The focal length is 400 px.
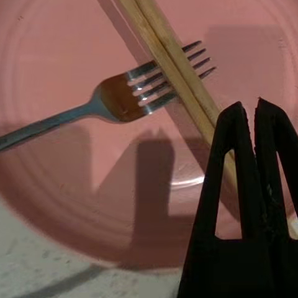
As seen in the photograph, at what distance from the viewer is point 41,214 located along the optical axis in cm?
20.2

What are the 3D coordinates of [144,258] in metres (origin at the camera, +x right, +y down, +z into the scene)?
(-0.002, 0.052, 0.198)

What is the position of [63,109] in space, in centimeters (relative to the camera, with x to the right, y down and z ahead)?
(-4.5, -2.1, 22.6)

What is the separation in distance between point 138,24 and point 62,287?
0.143 meters

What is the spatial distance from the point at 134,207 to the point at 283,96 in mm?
106

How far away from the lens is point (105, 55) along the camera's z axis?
0.766 feet

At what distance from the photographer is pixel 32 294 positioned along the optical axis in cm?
22.2

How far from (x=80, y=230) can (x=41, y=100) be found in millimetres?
72

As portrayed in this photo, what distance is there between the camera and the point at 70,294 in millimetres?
222

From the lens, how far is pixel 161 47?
0.675 feet

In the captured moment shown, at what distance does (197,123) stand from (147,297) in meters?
0.098

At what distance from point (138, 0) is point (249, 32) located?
7.0 cm

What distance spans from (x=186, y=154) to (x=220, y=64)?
58 mm

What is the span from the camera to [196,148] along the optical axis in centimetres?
22.3

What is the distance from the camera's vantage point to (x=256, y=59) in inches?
9.22

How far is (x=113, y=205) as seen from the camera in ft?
0.711

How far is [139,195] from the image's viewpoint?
0.218 m

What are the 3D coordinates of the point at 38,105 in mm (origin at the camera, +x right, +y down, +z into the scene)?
(-57, -23, 225)
